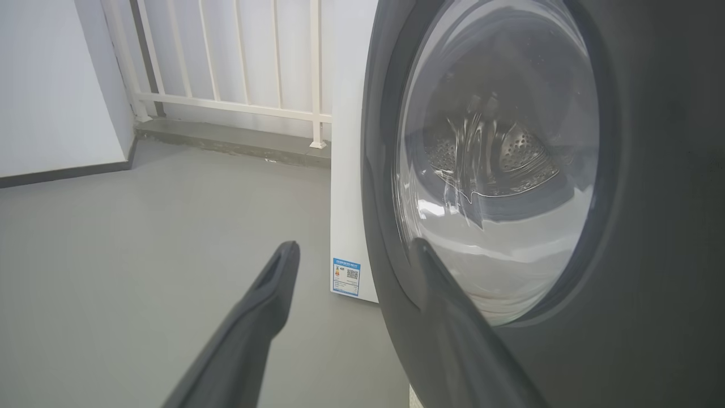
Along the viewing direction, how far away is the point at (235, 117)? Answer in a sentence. The camera is 52.3 inches from the point at (235, 117).
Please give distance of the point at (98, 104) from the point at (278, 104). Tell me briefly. Straight line: 25.2 inches.
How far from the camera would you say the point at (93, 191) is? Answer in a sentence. It's about 38.6 inches away.
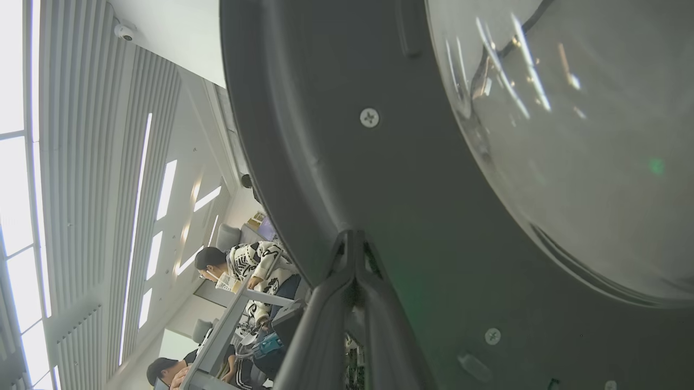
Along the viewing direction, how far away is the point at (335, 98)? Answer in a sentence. The camera is 4.1 inches from the point at (335, 98).
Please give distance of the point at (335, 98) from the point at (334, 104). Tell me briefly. Straight line: 0.1 inches.
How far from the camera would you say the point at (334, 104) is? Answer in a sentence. It's about 4.1 inches away.
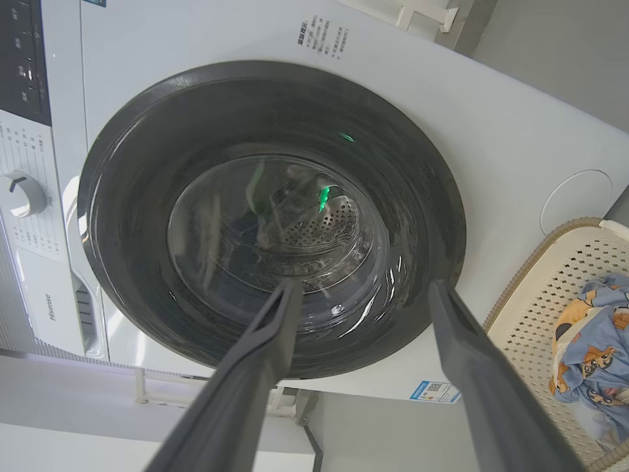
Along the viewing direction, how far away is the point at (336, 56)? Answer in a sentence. The camera is 12.2 inches from the point at (336, 56).
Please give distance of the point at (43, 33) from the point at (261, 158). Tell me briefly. Straight line: 9.0 inches.
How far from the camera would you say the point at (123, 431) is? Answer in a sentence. It's about 55.1 inches away.
